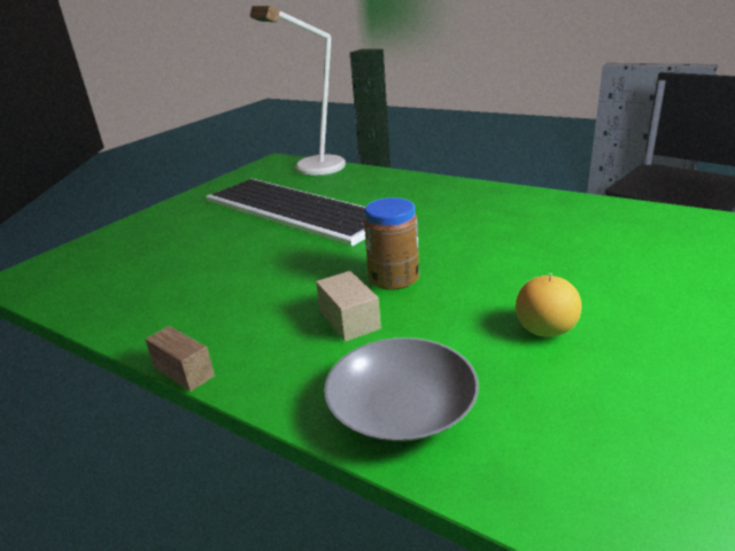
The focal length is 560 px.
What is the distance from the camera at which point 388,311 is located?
2.606ft

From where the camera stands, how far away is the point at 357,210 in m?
1.086

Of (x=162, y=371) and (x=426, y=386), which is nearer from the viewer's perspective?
(x=426, y=386)

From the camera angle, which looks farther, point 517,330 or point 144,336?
point 144,336

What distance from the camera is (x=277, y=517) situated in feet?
5.158

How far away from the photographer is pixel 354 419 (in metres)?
0.594

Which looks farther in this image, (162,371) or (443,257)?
(443,257)

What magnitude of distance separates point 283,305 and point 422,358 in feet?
0.842

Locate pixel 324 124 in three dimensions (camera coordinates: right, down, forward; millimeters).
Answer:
(-103, -363, 1342)

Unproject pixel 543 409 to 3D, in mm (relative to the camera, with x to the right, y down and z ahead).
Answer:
(190, 144, 602)

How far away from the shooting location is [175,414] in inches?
77.82

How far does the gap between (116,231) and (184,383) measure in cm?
58.6

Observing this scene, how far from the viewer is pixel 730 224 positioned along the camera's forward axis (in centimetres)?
94.8

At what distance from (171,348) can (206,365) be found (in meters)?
0.046

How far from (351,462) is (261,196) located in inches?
29.92

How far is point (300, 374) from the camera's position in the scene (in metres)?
0.686

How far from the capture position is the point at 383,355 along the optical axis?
2.212ft
